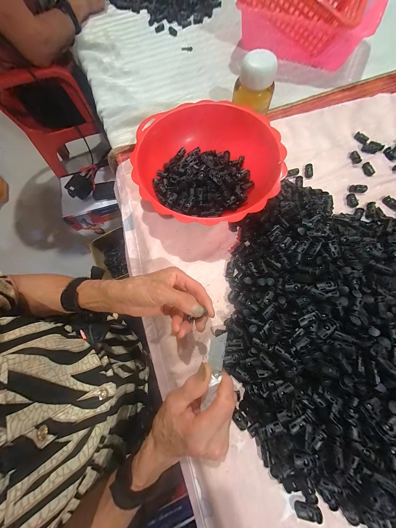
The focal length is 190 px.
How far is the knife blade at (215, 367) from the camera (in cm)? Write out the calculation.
Edges: (219, 335), (208, 406)
Actual size ≈ 8.3 cm
Size in pixels = √((219 − 208)² + (406 − 335)²) = 72 px
Depth = focal length × actual size ÷ size in pixels = 190 × 8.3 ÷ 72 = 21.9 cm
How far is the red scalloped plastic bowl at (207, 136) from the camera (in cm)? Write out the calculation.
Edges: (130, 160), (285, 160)
Actual size ≈ 27.4 cm
Size in pixels = 285 − 130 = 155 px
Depth = focal length × actual size ÷ size in pixels = 190 × 27.4 ÷ 155 = 33.6 cm
